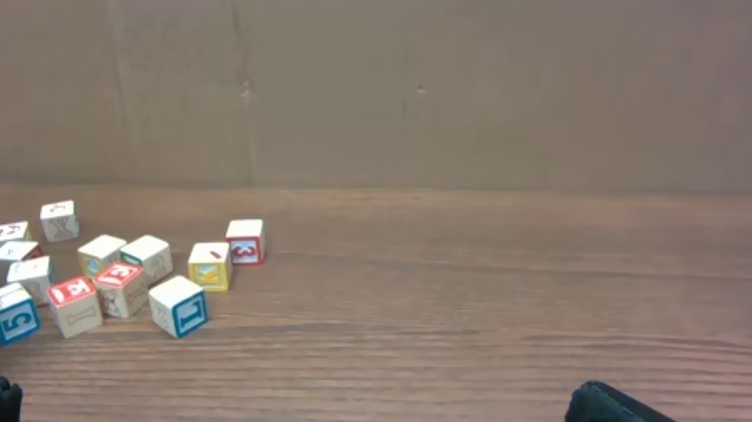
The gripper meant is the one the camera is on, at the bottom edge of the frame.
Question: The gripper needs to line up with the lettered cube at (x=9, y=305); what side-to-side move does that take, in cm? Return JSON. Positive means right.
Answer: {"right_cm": -22.1}

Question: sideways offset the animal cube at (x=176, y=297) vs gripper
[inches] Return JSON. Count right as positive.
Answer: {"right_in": -3.8}

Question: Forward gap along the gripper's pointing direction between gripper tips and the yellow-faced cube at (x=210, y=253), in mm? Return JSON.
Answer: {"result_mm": 322}

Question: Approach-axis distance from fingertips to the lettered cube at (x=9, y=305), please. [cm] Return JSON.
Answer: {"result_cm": 25.8}

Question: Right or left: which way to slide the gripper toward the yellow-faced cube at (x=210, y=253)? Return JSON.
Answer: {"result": "left"}

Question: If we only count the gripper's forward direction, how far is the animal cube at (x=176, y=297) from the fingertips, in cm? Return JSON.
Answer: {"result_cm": 26.1}

